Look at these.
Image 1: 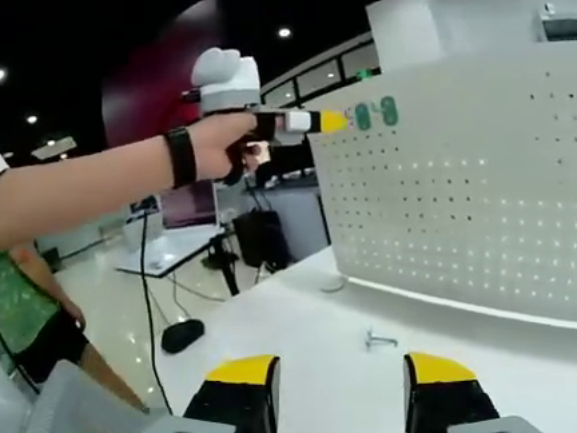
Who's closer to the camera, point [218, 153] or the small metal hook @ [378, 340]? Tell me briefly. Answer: Point [218, 153], by the look of it.
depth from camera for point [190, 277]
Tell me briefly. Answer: Somewhere near 3127mm.
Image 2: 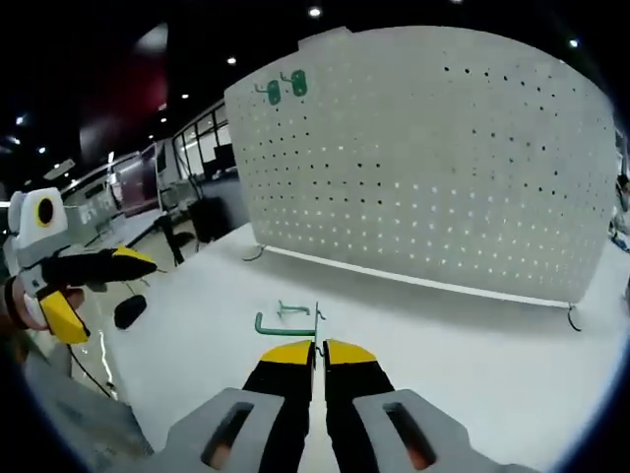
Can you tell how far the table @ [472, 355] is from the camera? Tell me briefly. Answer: Estimated at 170mm.
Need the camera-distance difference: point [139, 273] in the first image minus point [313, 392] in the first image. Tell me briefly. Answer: Something like 385mm.
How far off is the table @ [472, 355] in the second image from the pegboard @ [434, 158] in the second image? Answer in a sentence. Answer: The distance is about 244mm.
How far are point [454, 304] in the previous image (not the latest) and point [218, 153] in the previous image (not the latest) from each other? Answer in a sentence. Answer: I'd say 410mm.
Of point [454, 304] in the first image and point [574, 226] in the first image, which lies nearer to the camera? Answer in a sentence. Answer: I'd say point [574, 226] in the first image.
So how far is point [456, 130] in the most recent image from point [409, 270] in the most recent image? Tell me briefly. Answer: Straight line: 215mm.
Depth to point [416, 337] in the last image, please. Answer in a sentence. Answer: Point [416, 337] in the last image sits about 219mm away.
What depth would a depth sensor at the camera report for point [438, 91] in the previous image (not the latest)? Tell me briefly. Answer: Close to 303mm.
